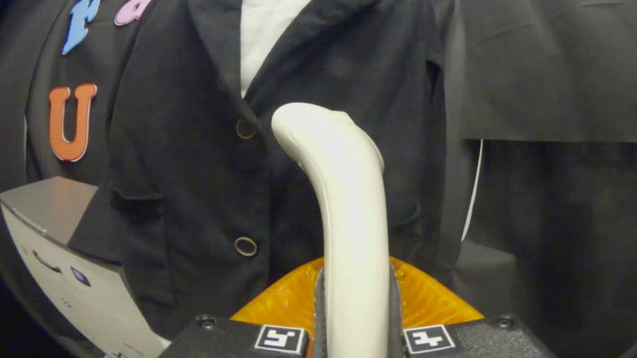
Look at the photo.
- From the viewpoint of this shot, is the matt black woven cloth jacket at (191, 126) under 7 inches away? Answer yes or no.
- No
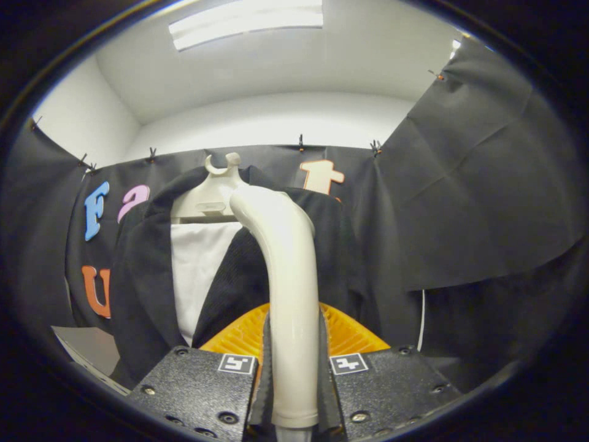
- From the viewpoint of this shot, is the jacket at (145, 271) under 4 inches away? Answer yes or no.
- No
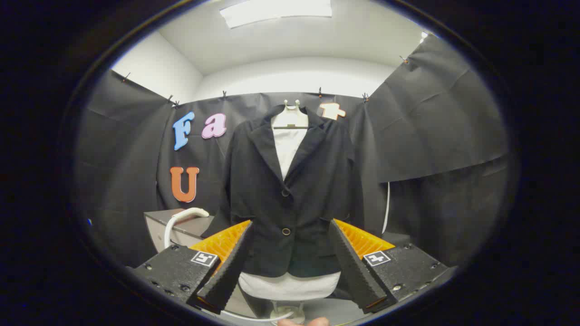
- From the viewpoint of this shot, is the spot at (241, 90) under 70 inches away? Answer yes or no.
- Yes
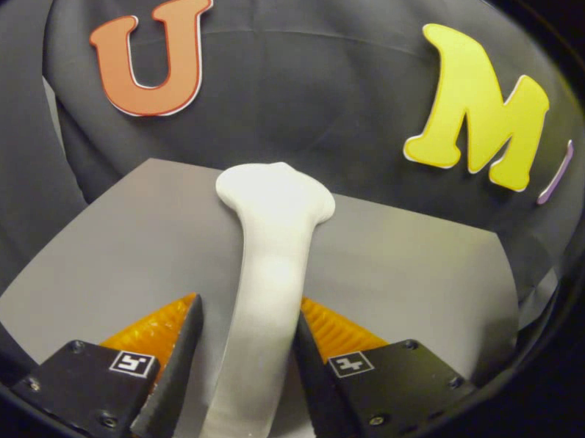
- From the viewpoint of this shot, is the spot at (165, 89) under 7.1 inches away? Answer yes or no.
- No
